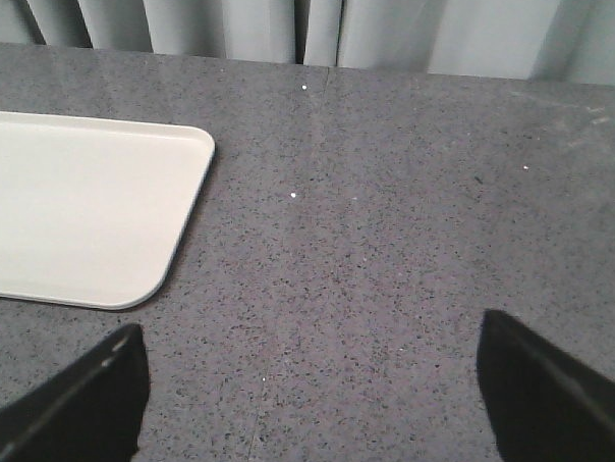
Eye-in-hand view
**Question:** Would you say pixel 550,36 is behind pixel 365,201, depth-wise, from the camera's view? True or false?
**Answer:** True.

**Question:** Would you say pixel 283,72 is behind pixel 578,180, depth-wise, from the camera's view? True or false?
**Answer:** True.

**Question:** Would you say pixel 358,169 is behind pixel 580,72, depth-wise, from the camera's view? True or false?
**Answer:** False.

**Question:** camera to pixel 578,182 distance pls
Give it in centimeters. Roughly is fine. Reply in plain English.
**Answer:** About 49 cm from the camera.

